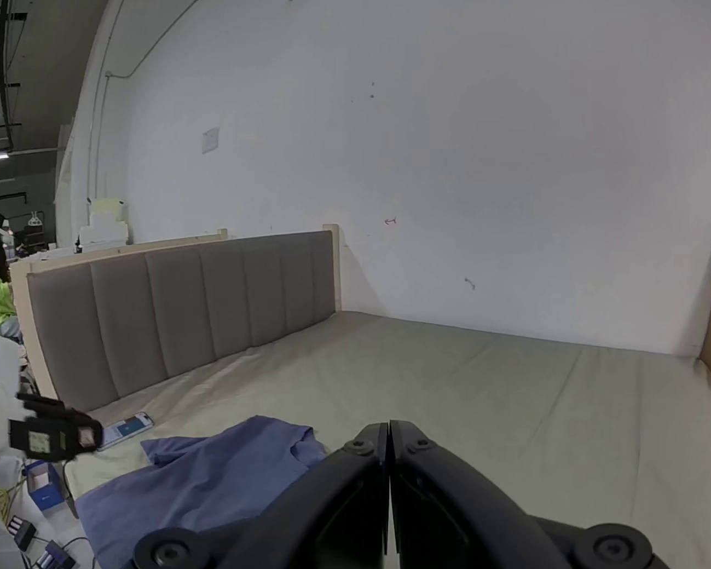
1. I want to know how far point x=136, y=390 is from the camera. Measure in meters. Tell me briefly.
From the lens, point x=136, y=390 is about 0.679 meters away.
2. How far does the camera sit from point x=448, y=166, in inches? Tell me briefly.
The camera is separated from point x=448, y=166 by 41.3 inches.
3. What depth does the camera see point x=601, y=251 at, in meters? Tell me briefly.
The camera is separated from point x=601, y=251 by 0.793 meters.
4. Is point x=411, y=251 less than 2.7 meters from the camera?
yes
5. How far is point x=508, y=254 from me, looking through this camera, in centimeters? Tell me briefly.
The range from the camera to point x=508, y=254 is 98.4 centimeters.
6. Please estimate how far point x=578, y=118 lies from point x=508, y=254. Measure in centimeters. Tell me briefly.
Between point x=578, y=118 and point x=508, y=254, the distance is 54.5 centimeters.
